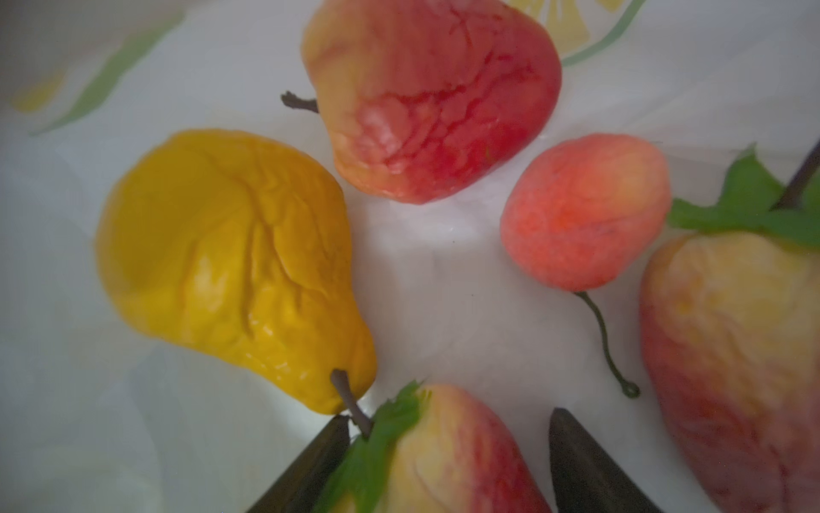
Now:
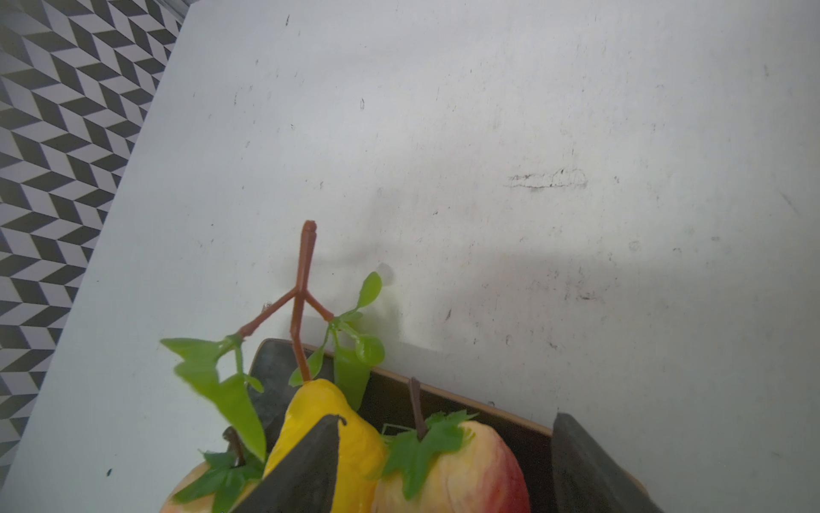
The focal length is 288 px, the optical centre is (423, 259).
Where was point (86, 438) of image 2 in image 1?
out of view
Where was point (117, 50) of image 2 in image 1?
out of view
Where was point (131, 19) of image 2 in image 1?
out of view
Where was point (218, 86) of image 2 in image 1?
out of view
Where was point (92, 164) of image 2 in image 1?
out of view
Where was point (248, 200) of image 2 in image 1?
out of view
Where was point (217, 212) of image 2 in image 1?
out of view
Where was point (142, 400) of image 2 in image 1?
out of view
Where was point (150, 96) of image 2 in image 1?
out of view
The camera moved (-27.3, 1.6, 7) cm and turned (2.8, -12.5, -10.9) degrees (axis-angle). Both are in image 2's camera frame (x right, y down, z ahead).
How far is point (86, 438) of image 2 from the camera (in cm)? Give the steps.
Same point in image 1: out of view, so can't triangulate
Estimated depth ≈ 26.5 cm
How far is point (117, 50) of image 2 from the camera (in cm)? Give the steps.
Same point in image 1: out of view, so can't triangulate
Estimated depth ≈ 40.7 cm
